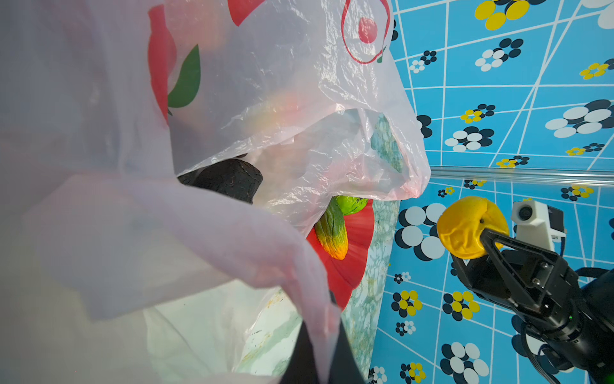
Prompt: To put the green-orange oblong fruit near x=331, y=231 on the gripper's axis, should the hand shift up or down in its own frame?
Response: down

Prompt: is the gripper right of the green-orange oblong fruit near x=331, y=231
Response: no

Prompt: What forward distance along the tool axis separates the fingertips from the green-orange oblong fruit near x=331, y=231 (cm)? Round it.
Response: 22

